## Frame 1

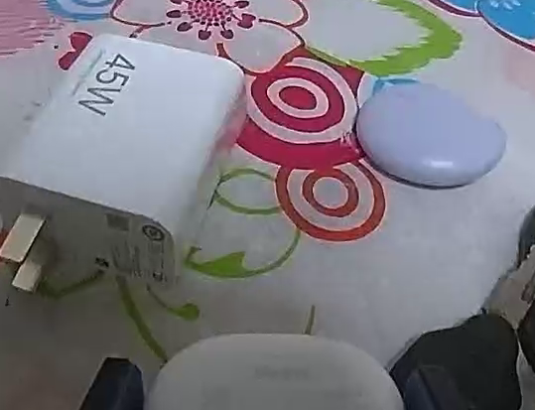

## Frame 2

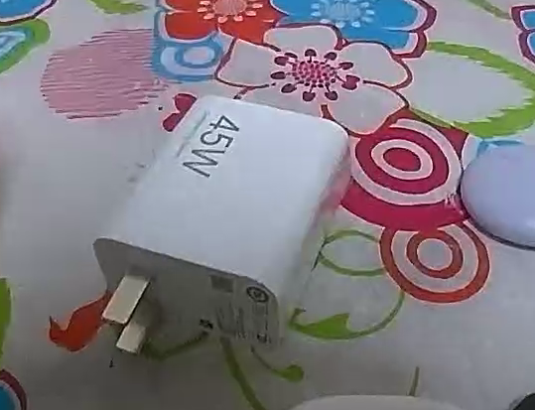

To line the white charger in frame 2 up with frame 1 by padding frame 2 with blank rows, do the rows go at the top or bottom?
Bottom.
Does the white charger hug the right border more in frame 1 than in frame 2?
No.
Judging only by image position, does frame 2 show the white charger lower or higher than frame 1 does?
Lower.
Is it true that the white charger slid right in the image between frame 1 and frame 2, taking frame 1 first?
Yes.
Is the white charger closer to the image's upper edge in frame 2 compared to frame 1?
No.
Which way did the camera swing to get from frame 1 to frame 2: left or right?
Left.
